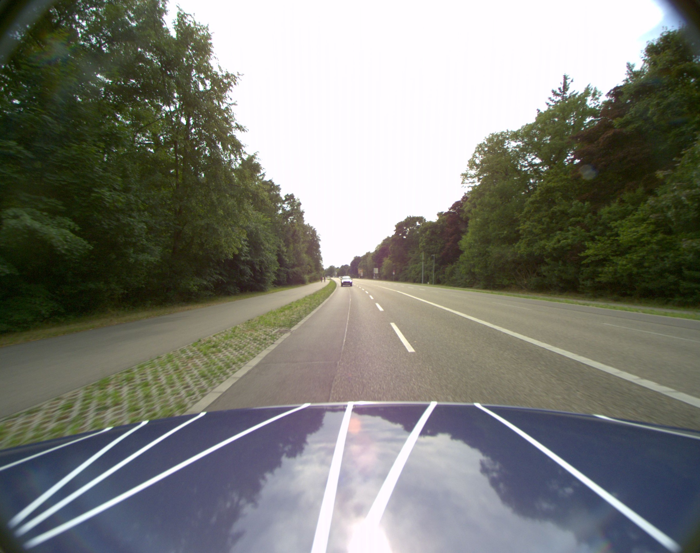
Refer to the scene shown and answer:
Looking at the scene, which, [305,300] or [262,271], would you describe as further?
[262,271]

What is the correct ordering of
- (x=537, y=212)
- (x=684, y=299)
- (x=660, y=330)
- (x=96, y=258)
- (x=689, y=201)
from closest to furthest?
(x=660, y=330), (x=96, y=258), (x=689, y=201), (x=684, y=299), (x=537, y=212)

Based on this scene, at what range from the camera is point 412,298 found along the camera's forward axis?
16.3 metres

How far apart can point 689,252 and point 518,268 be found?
13560 millimetres

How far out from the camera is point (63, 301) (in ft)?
27.9

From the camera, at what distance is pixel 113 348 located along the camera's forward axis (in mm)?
5821

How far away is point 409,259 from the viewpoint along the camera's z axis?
6989cm

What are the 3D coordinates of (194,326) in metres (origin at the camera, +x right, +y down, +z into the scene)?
(-5.35, 1.62, 8.36)

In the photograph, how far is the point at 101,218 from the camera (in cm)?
845

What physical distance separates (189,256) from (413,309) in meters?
14.2

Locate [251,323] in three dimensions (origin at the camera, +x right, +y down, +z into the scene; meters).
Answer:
(-3.58, 1.60, 8.82)

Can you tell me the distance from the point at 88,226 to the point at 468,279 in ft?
111

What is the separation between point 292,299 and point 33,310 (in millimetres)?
11836

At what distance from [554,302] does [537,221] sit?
9.76 meters

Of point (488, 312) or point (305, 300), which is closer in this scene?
point (488, 312)

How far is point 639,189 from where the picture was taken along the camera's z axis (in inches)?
524

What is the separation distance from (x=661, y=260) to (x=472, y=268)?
64.1ft

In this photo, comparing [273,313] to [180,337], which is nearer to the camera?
[180,337]

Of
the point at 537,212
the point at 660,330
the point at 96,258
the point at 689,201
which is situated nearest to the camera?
the point at 660,330

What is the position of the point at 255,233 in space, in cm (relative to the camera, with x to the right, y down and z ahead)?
(-849, -403, 2178)

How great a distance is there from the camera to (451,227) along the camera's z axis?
4042 centimetres

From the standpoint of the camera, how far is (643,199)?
13.4 meters

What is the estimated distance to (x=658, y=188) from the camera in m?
13.4
